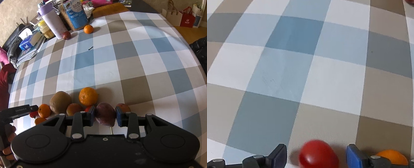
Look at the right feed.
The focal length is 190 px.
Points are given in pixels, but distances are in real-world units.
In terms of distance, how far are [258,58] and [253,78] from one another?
0.029 metres

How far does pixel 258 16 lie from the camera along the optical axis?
0.266 m

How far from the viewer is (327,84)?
209 millimetres

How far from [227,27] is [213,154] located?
0.608ft

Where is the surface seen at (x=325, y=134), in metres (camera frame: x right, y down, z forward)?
(0.015, 0.051, 0.180)

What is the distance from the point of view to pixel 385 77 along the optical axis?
0.700 feet

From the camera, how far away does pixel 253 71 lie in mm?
217

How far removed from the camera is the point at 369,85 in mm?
208

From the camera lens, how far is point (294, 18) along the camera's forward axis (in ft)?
0.861

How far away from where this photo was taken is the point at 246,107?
195 mm

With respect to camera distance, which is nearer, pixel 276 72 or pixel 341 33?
pixel 276 72

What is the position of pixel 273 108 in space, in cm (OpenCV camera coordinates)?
(-4.0, 2.6, 19.4)

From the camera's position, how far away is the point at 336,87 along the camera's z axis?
20.6 cm

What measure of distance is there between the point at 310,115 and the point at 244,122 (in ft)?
0.233

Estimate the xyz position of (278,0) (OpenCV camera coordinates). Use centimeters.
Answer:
(-5.3, -14.0, 28.6)

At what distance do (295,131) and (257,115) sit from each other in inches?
1.77

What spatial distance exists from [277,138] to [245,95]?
0.063 m

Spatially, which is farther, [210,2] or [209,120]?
[210,2]

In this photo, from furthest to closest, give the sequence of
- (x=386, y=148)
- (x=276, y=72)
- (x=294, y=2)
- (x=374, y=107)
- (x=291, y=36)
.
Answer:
(x=294, y=2) → (x=291, y=36) → (x=276, y=72) → (x=374, y=107) → (x=386, y=148)

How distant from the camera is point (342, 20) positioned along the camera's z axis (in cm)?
26.1

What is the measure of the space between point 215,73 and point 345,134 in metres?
0.175

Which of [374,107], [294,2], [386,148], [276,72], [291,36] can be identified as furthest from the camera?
[294,2]

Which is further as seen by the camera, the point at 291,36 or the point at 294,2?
the point at 294,2
